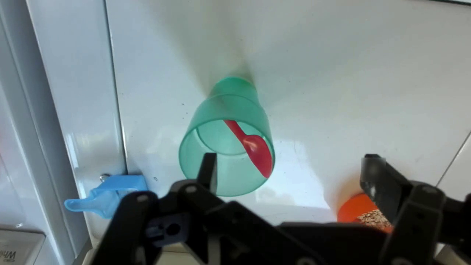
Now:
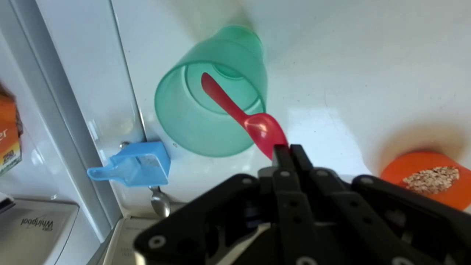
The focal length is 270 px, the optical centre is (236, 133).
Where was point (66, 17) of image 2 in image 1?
[65, 60]
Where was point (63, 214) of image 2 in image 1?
[28, 244]
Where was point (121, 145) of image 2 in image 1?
[101, 177]
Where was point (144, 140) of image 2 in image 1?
[125, 173]
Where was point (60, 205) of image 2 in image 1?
[24, 235]
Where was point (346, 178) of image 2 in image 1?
[309, 213]
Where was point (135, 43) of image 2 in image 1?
[129, 88]
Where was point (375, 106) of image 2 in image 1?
[335, 153]
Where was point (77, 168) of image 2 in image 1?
[49, 197]
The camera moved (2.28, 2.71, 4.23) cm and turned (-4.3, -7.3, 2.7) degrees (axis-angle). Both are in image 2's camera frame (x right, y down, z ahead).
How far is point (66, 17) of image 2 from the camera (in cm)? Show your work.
Same point in image 1: (65, 60)
Lens distortion: small
With the camera's turn undone = (65, 60) rotated by (4.3, 7.3, -2.7) degrees = (103, 51)
Parallax in x = 103 − 66 = 37 px
Pixels from centre = 103 − 236 = -133 px
Depth = (focal length × move right − pixels from centre × move ahead) ÷ parallax = (270 × 2.28 − (-133) × 4.23) ÷ 37 = (615.6 − (-562.59)) ÷ 37 = 1178.19 ÷ 37 = 31.8 cm
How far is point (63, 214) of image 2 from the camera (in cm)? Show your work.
Same point in image 1: (28, 244)
Lens distortion: small
With the camera's turn undone = (28, 244) rotated by (4.3, 7.3, -2.7) degrees = (87, 221)
Parallax in x = 87 − 63 = 24 px
Pixels from centre = 87 − 236 = -149 px
Depth = (focal length × move right − pixels from centre × move ahead) ÷ parallax = (270 × 2.28 − (-149) × 4.23) ÷ 24 = (615.6 − (-630.27)) ÷ 24 = 1245.87 ÷ 24 = 51.9 cm
